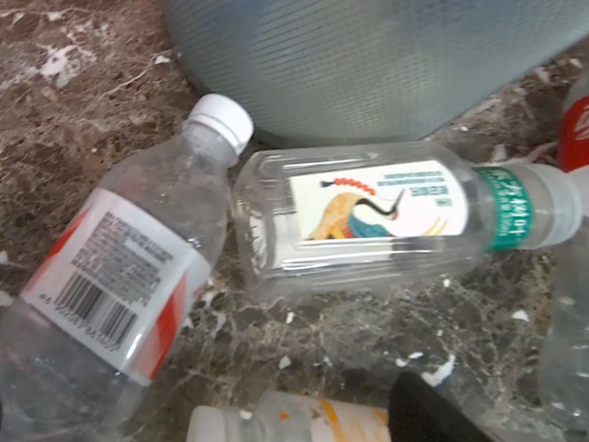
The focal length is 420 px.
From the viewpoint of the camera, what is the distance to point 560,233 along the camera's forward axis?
244 millimetres

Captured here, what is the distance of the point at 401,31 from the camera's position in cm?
15.5

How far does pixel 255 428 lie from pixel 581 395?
0.595ft

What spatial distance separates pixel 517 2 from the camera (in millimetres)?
141

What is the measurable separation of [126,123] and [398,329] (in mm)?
181

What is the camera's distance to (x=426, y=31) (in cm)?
15.4

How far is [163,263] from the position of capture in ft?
0.510

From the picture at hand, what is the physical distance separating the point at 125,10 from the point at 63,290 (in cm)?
18.5

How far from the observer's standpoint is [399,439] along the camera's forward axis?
108 mm

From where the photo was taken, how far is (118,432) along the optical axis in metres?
0.152

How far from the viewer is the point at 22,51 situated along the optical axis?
21.6cm

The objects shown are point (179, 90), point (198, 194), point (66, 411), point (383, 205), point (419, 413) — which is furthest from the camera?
point (179, 90)

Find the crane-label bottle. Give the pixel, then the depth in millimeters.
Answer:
(374, 210), 190 millimeters

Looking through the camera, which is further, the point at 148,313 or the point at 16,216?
the point at 16,216

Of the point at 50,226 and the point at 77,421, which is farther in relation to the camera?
the point at 50,226

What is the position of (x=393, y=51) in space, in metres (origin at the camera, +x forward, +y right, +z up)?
(0.165, 0.036, 0.061)

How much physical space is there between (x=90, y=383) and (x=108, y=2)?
217 millimetres

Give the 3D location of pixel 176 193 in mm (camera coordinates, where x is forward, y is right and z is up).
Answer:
(166, -48, 10)
